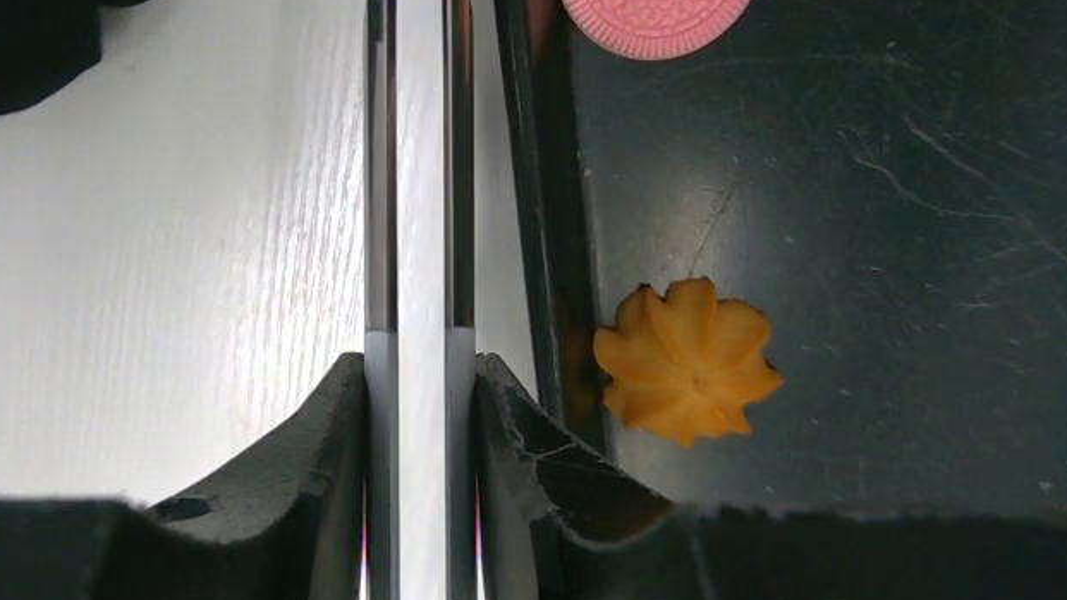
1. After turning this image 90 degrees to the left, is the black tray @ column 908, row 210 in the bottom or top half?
Top
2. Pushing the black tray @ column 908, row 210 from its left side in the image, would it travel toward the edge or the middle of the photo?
The edge
